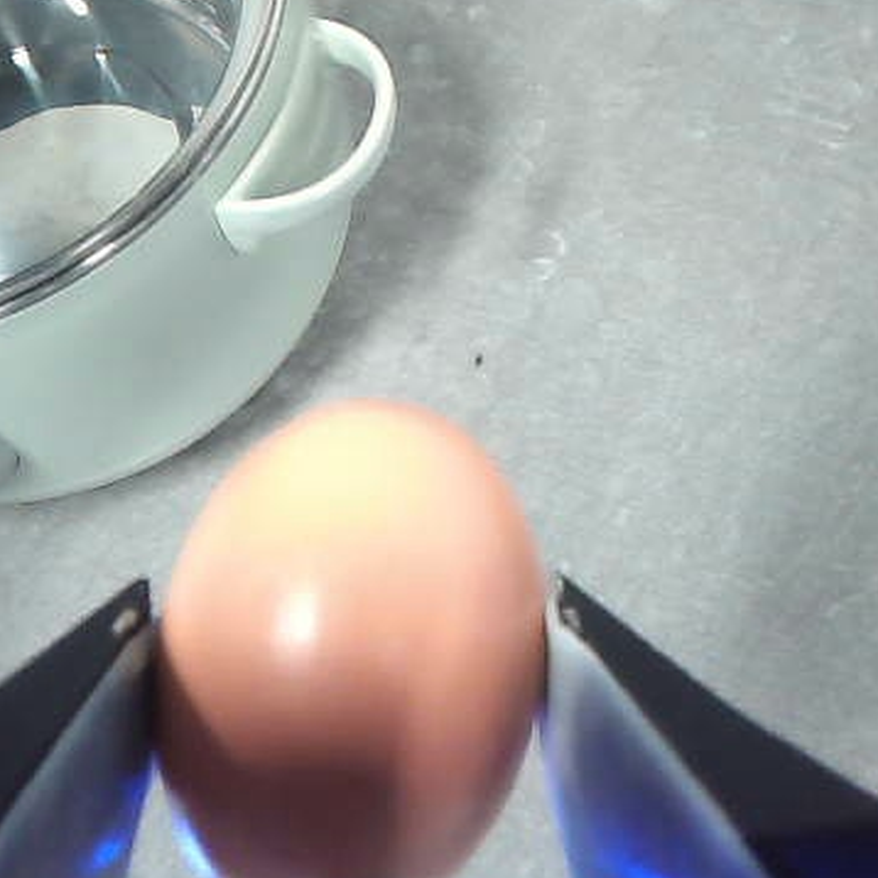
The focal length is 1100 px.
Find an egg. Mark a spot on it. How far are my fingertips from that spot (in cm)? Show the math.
Where the fingertips would meet: pixel (347, 606), depth ~ 13.4 cm
Egg: pixel (354, 668), depth ~ 10.2 cm
Ahead = object depth - fingertip depth = 10.2 - 13.4 = -3.2 cm
Right of the fingertips ~ 0.1 cm
Down from the fingertips ~ 0.0 cm
Distance = sqrt(ahead**2 + right**2 + down**2) = sqrt((-3.2)**2 + 0.1**2 + 0.0**2) = 3.2 cm
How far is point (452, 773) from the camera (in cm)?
10.4
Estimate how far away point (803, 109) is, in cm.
44.1
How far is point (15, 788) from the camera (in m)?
0.084
